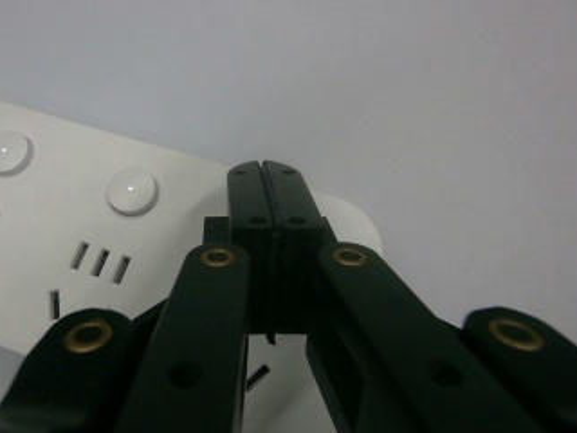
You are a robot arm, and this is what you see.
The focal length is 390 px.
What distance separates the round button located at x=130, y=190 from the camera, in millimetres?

From the lens, the round button located at x=130, y=190 is about 113 mm away.

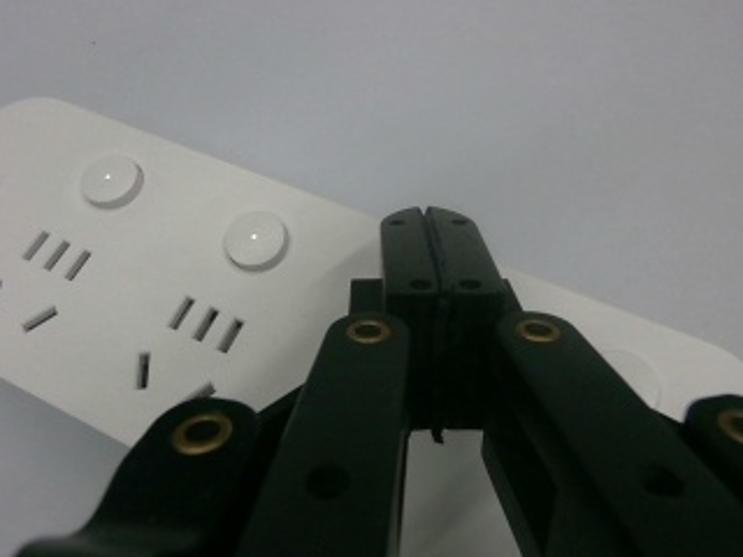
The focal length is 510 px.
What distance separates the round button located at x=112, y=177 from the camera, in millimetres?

From the lens, the round button located at x=112, y=177 is about 123 mm away.

